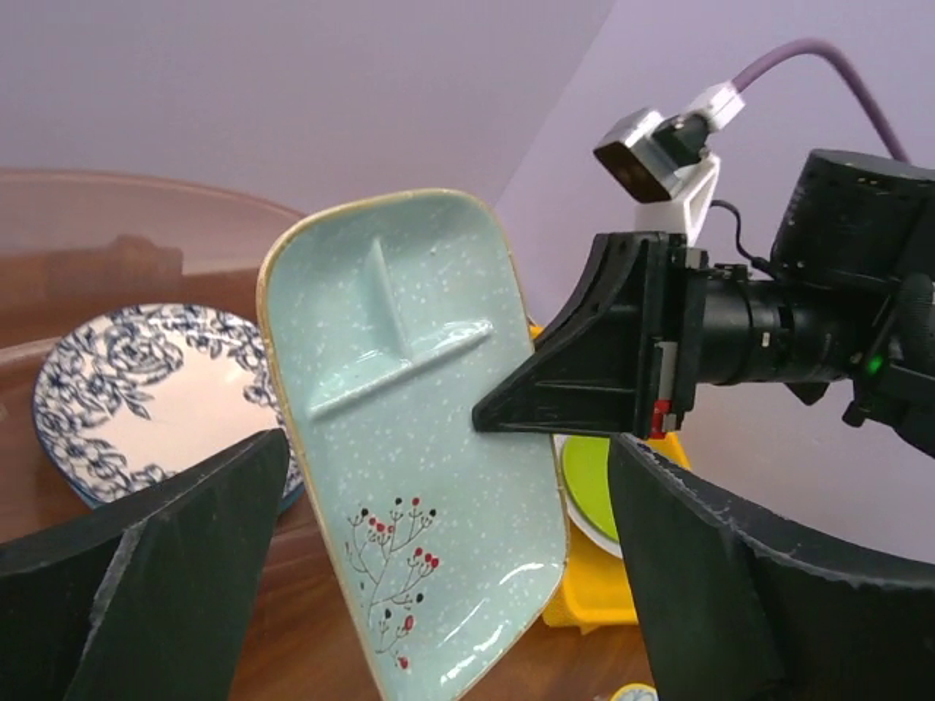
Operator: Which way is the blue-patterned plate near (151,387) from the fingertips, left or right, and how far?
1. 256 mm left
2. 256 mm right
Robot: 1.
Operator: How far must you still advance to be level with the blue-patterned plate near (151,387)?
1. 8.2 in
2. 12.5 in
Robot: 1.
